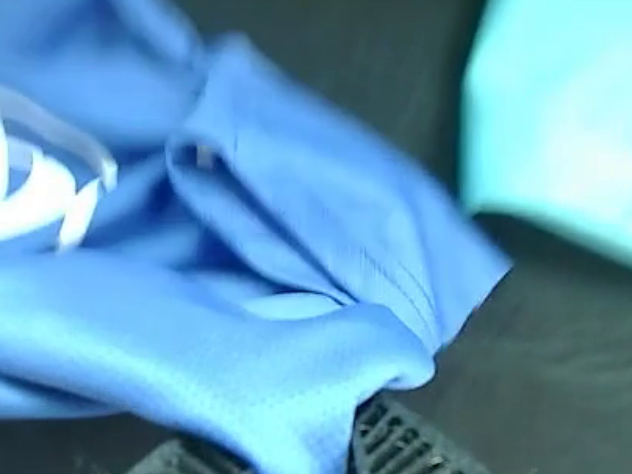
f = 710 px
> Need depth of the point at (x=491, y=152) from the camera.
about 249 mm
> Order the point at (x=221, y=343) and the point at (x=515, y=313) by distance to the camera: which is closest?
the point at (x=221, y=343)
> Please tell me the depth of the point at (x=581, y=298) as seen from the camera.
about 274 mm
